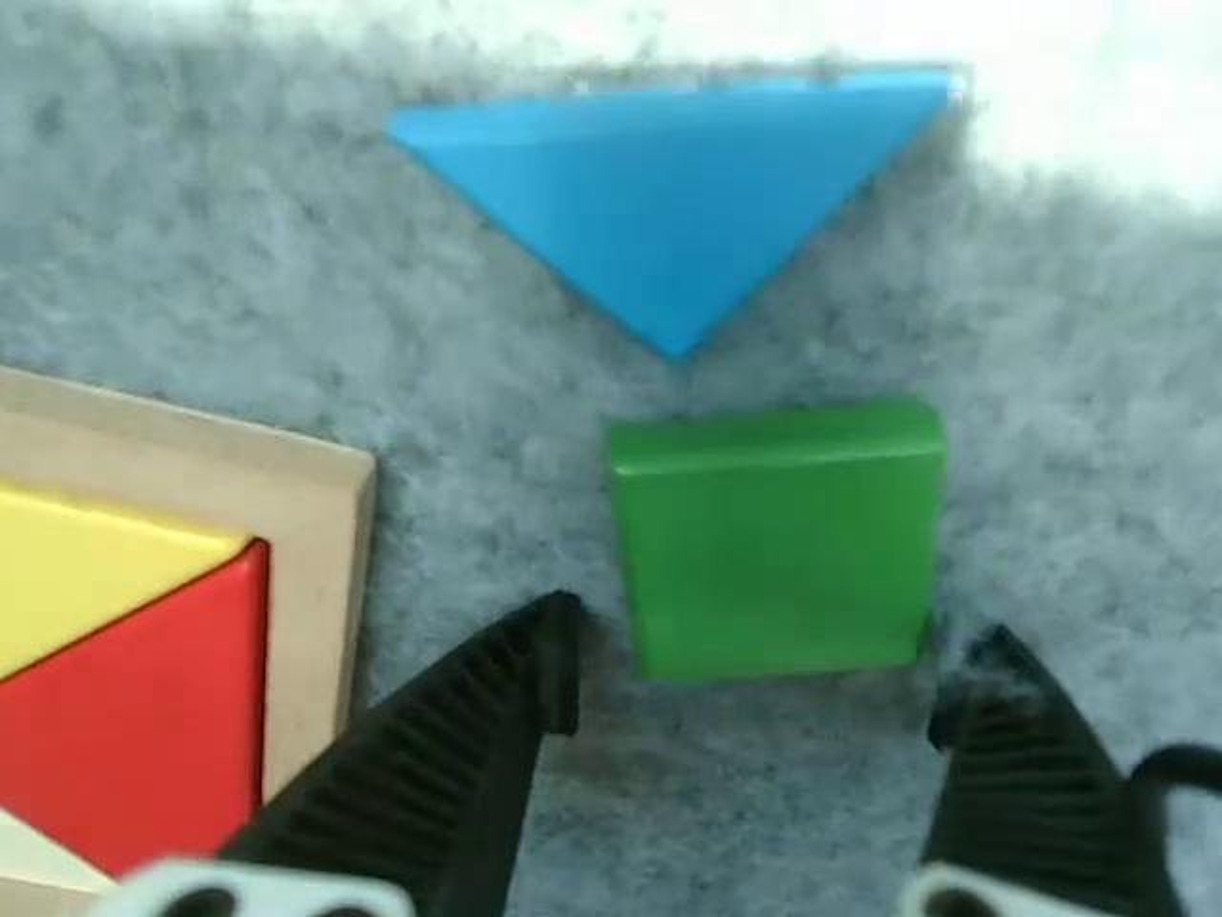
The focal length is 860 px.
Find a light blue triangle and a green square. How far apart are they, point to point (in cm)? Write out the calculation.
Light blue triangle: at (663, 199), depth ≈ 7.6 cm
Green square: at (778, 549), depth ≈ 9.6 cm
Gap in the image plane ≈ 3.6 cm
Depth gap = 9.6 − 7.6 = 2.0 cm
Total distance = √(gap in the image plane² + depth gap²) = √(3.6² + 2.0²) = 4.1 cm
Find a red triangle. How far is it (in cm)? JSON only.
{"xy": [134, 730], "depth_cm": 12.1}
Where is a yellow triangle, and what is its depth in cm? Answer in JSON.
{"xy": [83, 564], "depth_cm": 10.3}
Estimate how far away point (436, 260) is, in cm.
9.1
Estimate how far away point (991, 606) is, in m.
0.113
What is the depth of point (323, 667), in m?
0.113
